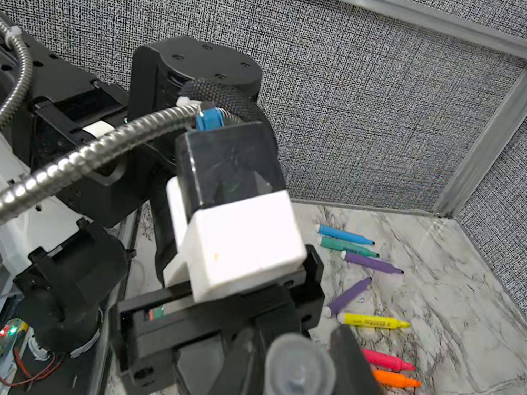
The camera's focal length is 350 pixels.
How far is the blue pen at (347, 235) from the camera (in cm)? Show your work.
Physical size ≈ 11.6 cm
Endpoints: (317, 228), (374, 243)
Apparent size = √((374 − 317)² + (243 − 228)²) = 59 px
Distance from the camera = focal length × physical size ÷ apparent size = 350 × 11.6 ÷ 59 = 68.8 cm
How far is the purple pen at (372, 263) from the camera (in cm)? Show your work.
Physical size ≈ 12.3 cm
Endpoints: (341, 254), (403, 272)
Apparent size = √((403 − 341)² + (272 − 254)²) = 65 px
Distance from the camera = focal length × physical size ÷ apparent size = 350 × 12.3 ÷ 65 = 66.2 cm
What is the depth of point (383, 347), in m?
0.530
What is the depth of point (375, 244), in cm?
70.2
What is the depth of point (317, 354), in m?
0.074
